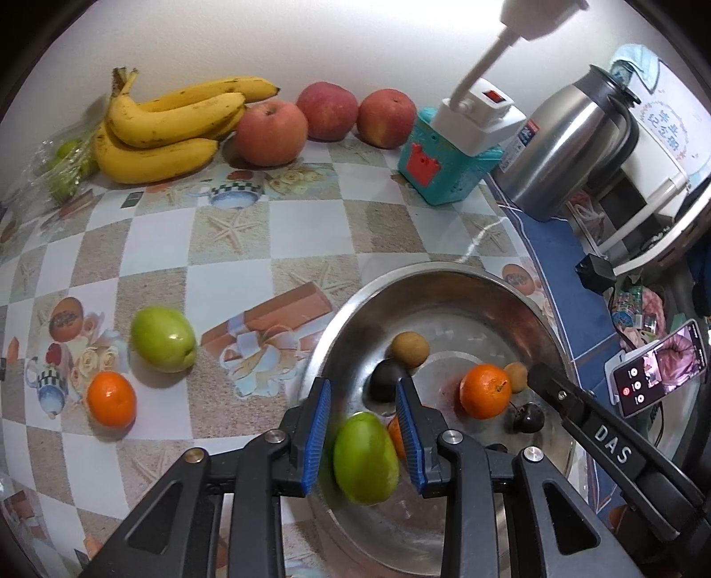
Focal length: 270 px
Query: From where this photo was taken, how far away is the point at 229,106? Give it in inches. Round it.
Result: Approximately 7 in.
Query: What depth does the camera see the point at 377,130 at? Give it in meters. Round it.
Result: 0.27 m from the camera.
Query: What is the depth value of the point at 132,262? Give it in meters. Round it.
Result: The depth is 0.16 m.
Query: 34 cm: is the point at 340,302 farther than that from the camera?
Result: no
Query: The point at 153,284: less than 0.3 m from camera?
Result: yes
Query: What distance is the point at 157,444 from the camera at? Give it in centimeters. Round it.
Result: It's about 13 cm away.
